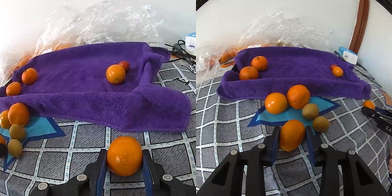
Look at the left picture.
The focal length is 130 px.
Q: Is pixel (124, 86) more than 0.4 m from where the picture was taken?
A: Nope
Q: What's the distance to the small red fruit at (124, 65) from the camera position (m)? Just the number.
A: 0.221
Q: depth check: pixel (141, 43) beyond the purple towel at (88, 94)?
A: Yep
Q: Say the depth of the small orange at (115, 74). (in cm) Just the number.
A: 19.6
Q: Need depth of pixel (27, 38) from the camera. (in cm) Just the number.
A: 46.6
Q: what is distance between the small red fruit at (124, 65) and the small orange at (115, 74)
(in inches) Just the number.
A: 1.5
